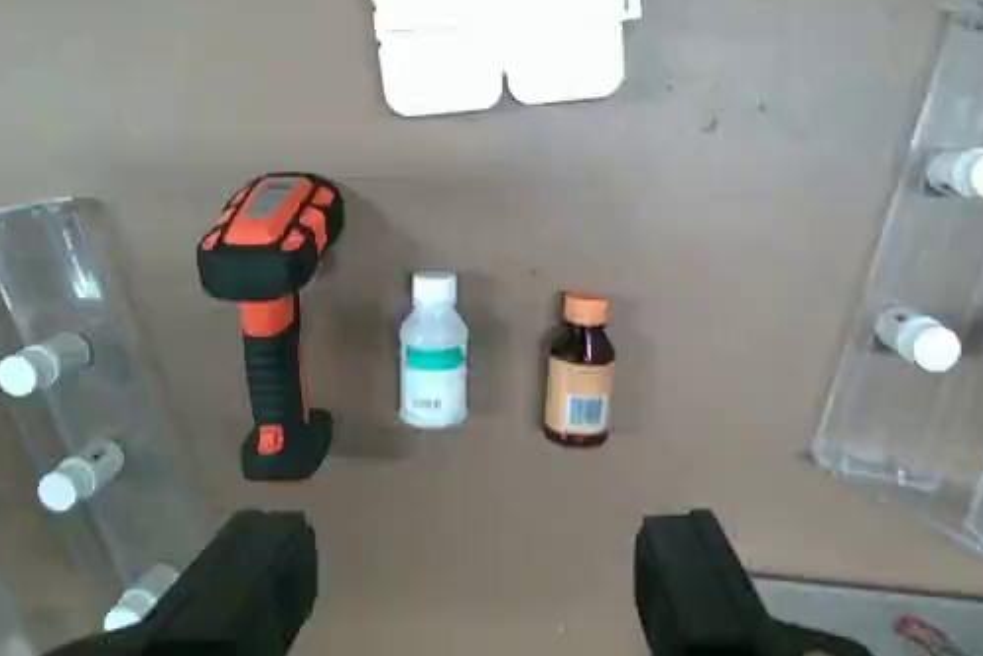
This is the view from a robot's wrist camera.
Suppose the barcode scanner leans over sideways onto the white bottle at 434,331. Which side of the barcode scanner should be propped, left or right, camera's view? Answer: Right
Suppose the barcode scanner is rotated so it points at the brown medicine bottle at 580,361. Does it then point right or left in the camera's view? Answer: Right
